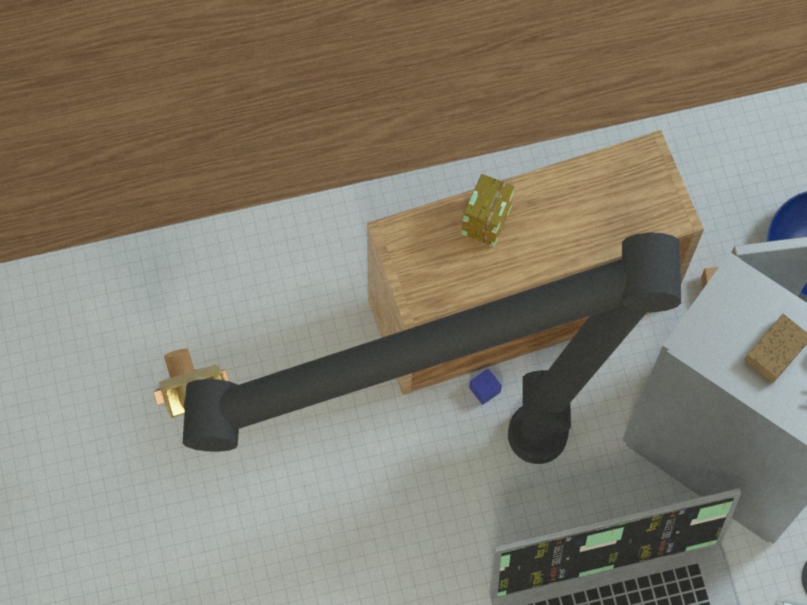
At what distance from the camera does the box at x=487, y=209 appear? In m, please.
approximately 2.58m
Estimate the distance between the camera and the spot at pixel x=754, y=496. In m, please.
approximately 2.70m
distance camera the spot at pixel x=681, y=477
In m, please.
approximately 2.83m
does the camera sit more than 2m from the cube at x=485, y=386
yes
